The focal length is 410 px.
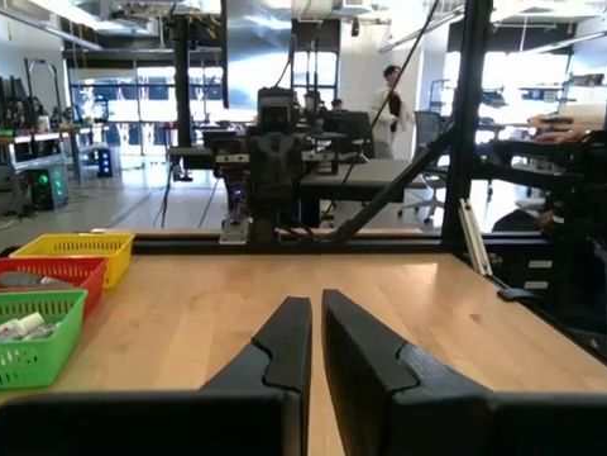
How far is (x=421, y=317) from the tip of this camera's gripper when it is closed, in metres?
0.477

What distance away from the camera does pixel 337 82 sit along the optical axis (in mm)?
4571

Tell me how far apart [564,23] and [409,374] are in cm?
558.8

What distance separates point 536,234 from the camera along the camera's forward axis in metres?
0.825

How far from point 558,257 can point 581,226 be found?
0.069 meters

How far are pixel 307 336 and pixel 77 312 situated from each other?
442 mm

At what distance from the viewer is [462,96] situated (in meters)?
0.751

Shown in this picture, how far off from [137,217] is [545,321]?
3333 millimetres

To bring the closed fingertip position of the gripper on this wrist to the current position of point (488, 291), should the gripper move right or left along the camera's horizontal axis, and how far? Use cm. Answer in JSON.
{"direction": "right", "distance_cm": 27.7}

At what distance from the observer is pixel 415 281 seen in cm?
66.9

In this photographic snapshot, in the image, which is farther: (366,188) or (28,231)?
(28,231)

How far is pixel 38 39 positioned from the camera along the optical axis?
436.4 centimetres

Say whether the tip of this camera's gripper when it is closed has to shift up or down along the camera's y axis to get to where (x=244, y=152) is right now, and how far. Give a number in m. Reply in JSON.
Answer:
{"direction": "up", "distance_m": 0.130}

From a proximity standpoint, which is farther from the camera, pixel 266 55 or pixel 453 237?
pixel 266 55

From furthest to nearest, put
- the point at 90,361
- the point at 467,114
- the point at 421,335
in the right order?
the point at 467,114, the point at 421,335, the point at 90,361

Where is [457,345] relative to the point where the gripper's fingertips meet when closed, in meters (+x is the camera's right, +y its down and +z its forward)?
(0.176, 0.116, 0.378)

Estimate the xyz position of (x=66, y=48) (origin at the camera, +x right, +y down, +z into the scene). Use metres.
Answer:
(-2.655, -2.005, 4.389)

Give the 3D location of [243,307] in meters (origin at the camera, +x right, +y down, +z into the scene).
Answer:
(-0.084, 0.110, 0.565)

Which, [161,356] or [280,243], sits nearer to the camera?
[161,356]

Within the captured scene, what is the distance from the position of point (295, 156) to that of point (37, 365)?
395 millimetres

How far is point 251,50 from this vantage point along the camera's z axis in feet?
4.319

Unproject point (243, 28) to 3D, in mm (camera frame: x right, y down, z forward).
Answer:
(-193, -632, 1293)

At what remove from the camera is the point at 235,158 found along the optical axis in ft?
1.947

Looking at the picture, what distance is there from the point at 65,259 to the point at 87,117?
4573 mm

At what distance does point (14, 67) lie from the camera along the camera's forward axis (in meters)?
4.242

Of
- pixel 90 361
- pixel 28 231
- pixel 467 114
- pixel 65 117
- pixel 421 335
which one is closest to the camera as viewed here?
pixel 90 361

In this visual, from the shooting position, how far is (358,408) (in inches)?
2.93
